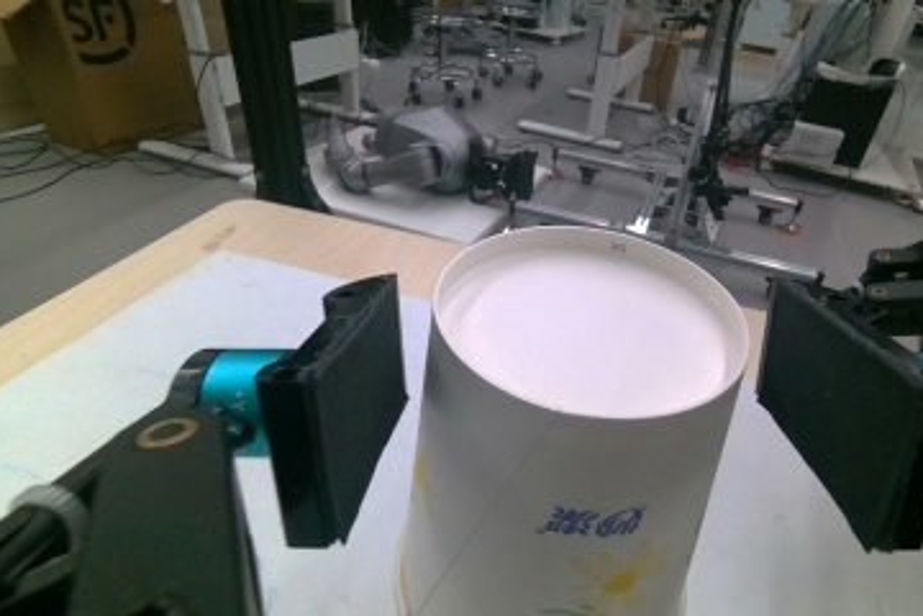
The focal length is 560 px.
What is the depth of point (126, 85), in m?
1.92
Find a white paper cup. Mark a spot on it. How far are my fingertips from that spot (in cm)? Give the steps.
Where the fingertips would meet: at (580, 344), depth ≈ 11.4 cm
White paper cup: at (588, 345), depth ≈ 9.5 cm
Forward = object depth − fingertip depth = 9.5 − 11.4 = -1.9 cm
Right of the fingertips ≈ 0.0 cm
Down from the fingertips ≈ -0.1 cm
Straight-line distance = √(forward² + right² + down²) = √((-1.9)² + 0.0² + (-0.1)²) = 1.9 cm
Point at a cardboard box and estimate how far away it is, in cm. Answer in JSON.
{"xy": [101, 47], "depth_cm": 181.4}
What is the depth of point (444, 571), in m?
0.10
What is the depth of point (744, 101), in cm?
278.0
